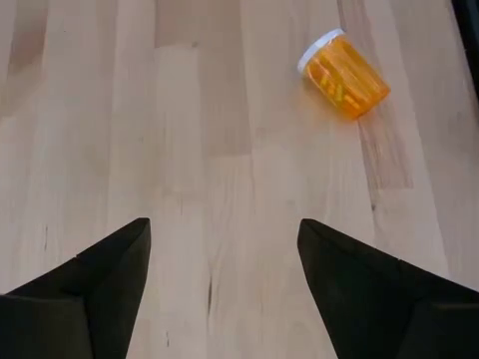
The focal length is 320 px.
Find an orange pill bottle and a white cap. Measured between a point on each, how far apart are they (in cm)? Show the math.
Orange pill bottle: pixel (332, 64), depth ~ 26.4 cm
White cap: pixel (327, 38), depth ~ 26.1 cm
Offset in the image plane ~ 2.1 cm
Depth offset = 26.4 - 26.1 = 0.3 cm
Straight-line distance = sqrt(offset in the image plane**2 + depth offset**2) = sqrt(2.1**2 + 0.3**2) = 2.1 cm
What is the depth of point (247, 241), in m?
0.28
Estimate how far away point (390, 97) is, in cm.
28.2
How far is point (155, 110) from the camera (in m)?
0.33
